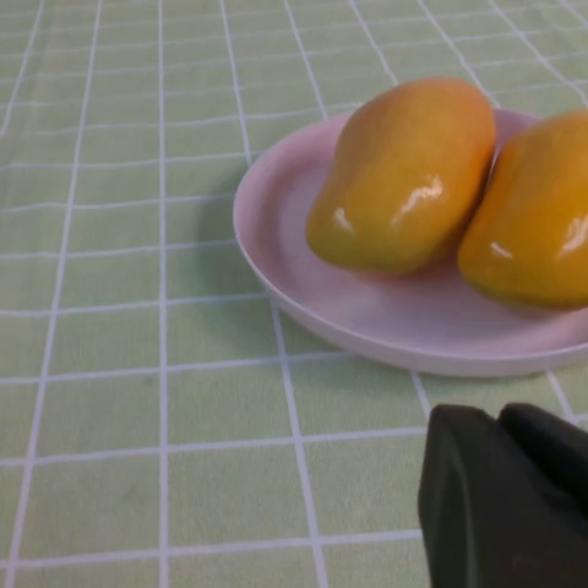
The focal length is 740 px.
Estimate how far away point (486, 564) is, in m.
0.064
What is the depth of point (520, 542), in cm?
7.0
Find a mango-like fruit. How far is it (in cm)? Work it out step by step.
Pixel: (397, 199)
Opposite edges: (334, 147), (477, 203)
Size in the image = √((477 − 334)² + (203 − 147)²) = 154 px
True size ≈ 6.4 cm
Distance from the camera = focal length × true size / size in the image = 740 × 6.4 / 154 = 30.8 cm
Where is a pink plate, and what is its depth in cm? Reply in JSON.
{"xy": [428, 324], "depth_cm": 29.5}
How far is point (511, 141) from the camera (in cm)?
30.7
